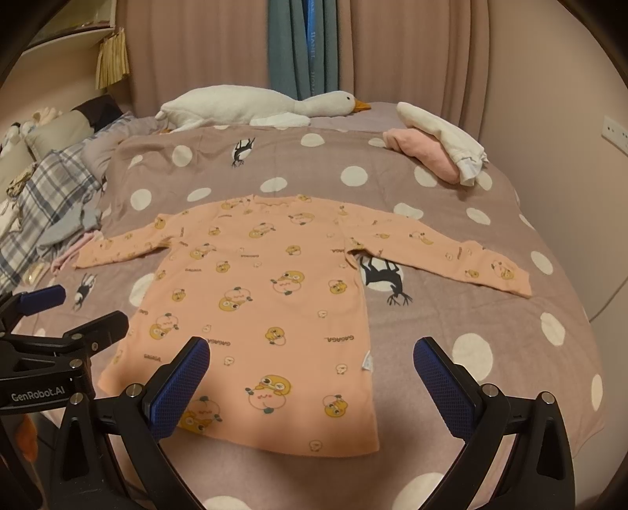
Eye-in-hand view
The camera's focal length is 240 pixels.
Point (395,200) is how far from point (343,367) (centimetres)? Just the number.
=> 39.3
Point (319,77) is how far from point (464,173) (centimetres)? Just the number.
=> 104.0
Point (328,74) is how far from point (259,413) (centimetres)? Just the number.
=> 144.3
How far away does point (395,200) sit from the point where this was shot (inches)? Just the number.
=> 19.9
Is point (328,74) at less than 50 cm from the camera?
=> nope
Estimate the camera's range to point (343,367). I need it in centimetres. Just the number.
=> 25.9
